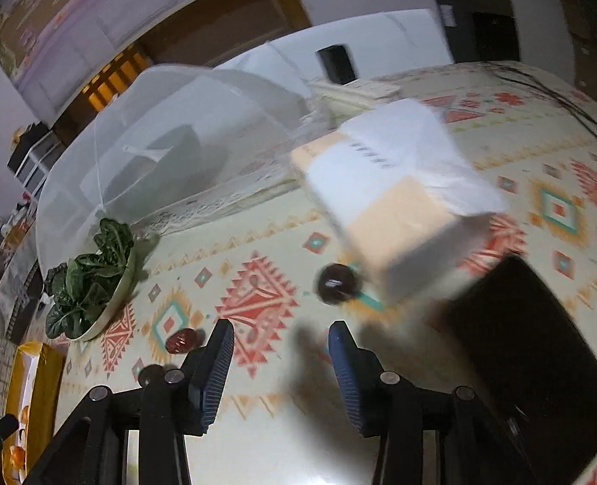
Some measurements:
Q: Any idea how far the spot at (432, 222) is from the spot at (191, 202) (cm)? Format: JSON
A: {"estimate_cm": 27.2}
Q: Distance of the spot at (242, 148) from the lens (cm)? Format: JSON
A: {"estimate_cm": 26.9}
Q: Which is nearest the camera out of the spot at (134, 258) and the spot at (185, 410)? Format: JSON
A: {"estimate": "spot at (185, 410)"}
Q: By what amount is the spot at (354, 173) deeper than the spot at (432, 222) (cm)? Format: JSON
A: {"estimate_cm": 4.0}
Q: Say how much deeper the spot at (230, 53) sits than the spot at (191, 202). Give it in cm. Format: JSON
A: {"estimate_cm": 74.8}
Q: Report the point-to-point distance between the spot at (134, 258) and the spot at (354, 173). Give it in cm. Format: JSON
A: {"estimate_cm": 30.3}
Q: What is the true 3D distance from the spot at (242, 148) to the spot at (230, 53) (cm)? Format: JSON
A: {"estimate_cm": 119.4}
